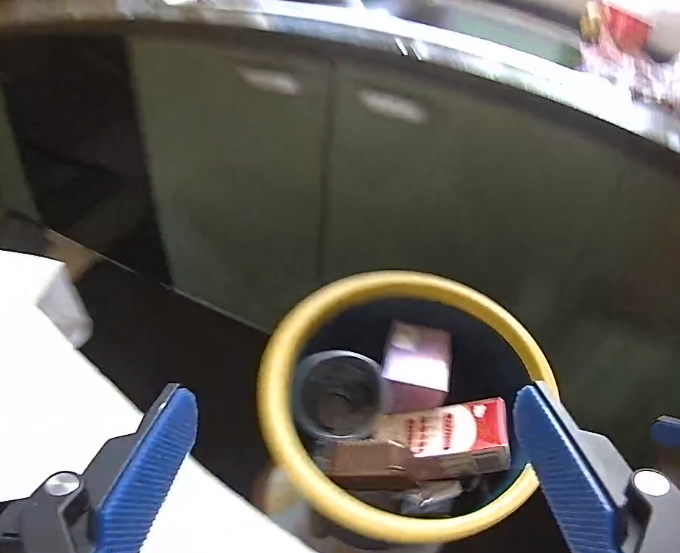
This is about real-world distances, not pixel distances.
Operator: distance from the spot at (341, 42) to the spot at (537, 339)? Reply in plain English.
Robot: The distance from the spot at (341, 42) to the spot at (537, 339) is 57.5 cm.
Operator: Am I right that the spot at (589, 166) is closer to the camera than the spot at (537, 339), or not?
Robot: Yes.
Operator: How far is the spot at (124, 149) away from the spot at (589, 166)? Reply in plain English.
Robot: From the spot at (124, 149) to the spot at (589, 166) it is 86.0 cm.
Operator: What's the distance to the spot at (34, 163) from the camera position? Reply in plain English.
Robot: The picture puts the spot at (34, 163) at a depth of 105.7 cm.
